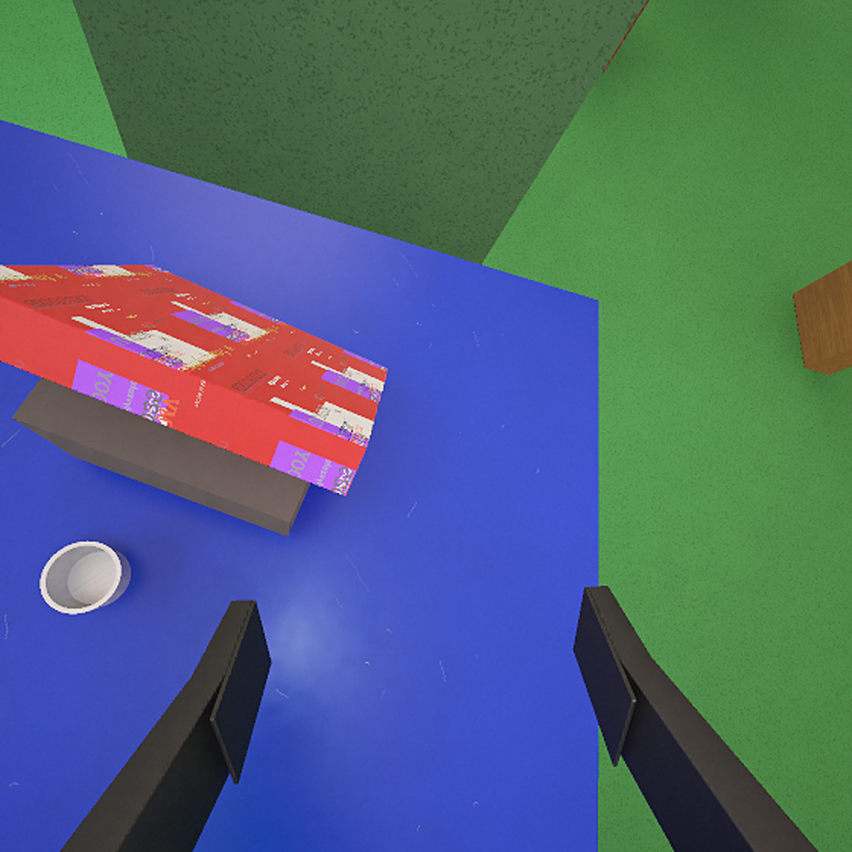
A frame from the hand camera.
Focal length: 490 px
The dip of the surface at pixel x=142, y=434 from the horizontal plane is 0 degrees.
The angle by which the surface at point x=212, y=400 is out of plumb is 51 degrees.
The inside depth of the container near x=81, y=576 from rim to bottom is 24mm.
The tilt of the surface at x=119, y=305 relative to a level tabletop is 51 degrees.
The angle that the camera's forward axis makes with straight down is 24 degrees.
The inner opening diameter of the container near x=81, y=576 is 32mm.
